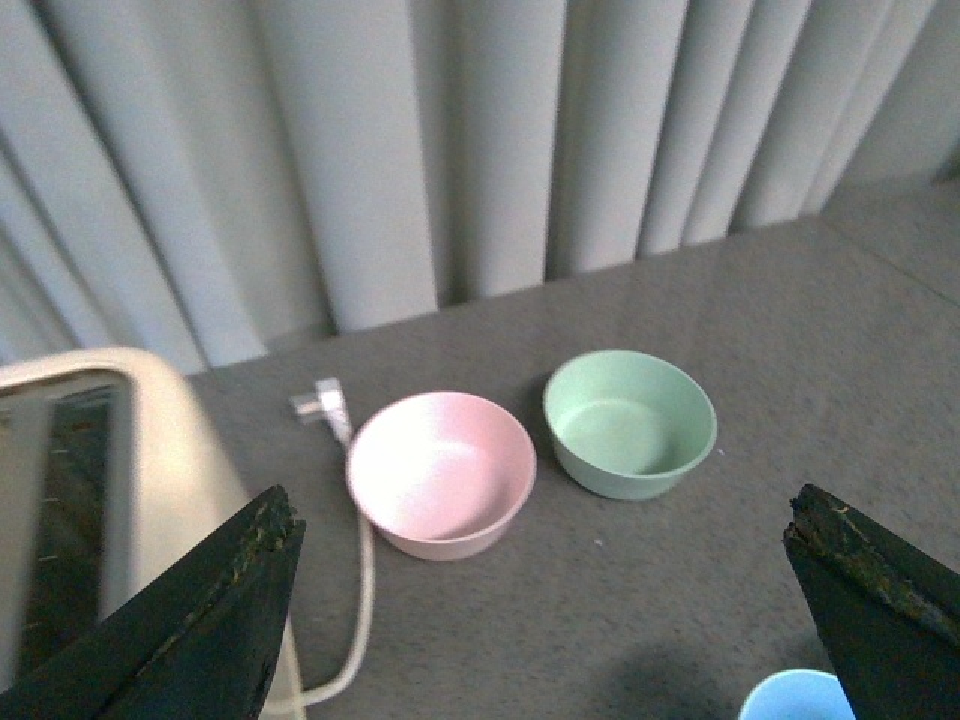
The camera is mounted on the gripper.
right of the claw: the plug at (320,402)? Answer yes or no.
no
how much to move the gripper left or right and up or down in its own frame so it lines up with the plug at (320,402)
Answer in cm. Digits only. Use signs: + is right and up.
[-13.1, -18.3]
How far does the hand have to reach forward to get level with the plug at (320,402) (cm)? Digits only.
30.8
